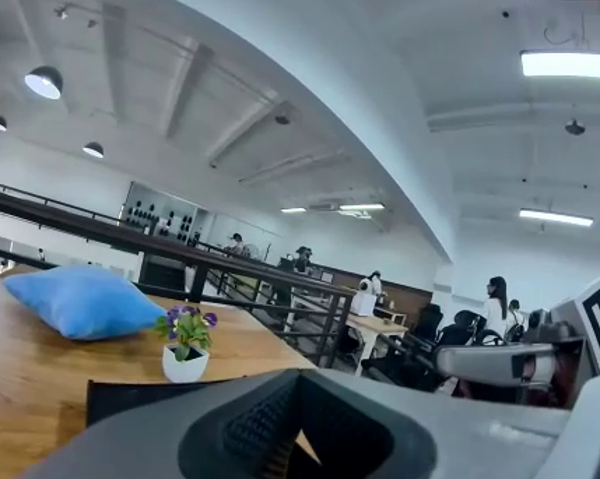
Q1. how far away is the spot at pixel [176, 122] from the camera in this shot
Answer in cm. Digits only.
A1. 434

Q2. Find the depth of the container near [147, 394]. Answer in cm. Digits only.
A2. 19

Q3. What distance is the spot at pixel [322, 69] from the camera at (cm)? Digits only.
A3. 136

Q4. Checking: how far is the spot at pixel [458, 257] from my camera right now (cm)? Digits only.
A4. 377

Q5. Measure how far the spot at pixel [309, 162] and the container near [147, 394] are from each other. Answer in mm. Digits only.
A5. 4583

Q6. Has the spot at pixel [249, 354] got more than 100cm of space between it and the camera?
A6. No.

